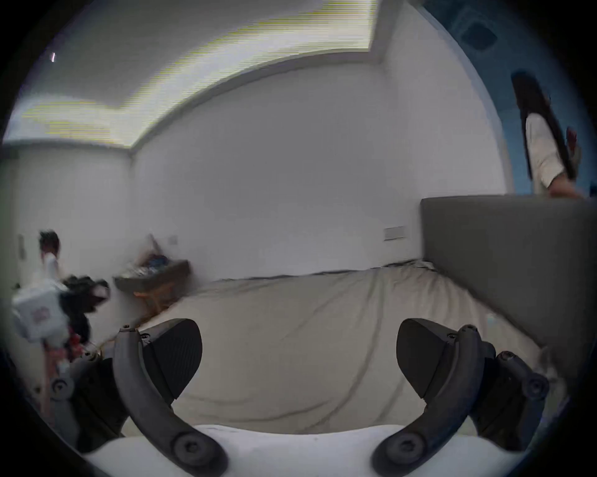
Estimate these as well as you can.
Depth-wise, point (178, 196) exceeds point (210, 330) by 0.77 meters.
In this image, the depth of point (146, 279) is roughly 1.14 meters.
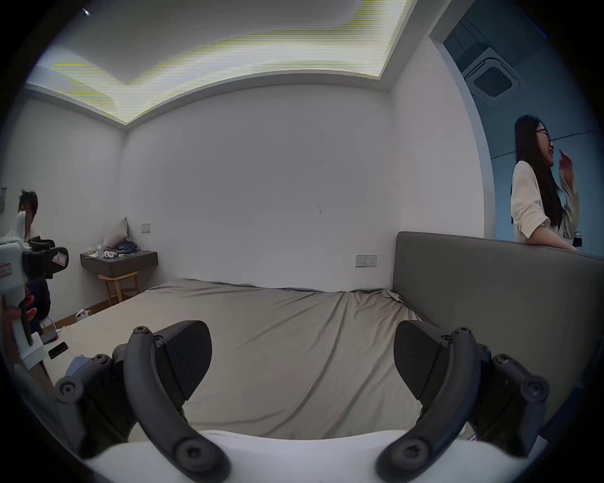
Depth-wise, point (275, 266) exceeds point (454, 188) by 0.73 meters.
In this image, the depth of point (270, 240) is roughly 1.40 meters.
